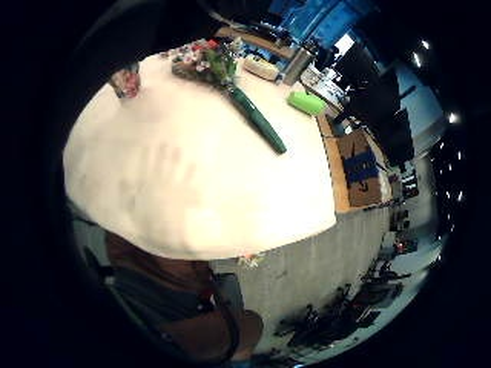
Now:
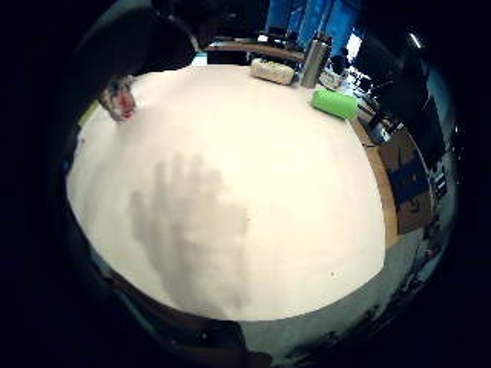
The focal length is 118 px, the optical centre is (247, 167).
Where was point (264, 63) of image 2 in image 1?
[256, 61]
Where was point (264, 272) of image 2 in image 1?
[260, 198]
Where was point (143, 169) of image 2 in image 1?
[177, 141]
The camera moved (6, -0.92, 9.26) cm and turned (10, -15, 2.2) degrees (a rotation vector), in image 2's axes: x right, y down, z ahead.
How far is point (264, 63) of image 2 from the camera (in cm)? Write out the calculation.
In image 1: (256, 61)
Lens distortion: too large to triangulate
Depth by eye: about 27.3 cm
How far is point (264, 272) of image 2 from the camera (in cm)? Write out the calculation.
In image 1: (260, 198)
Lens distortion: too large to triangulate
Depth by eye: about 8.4 cm
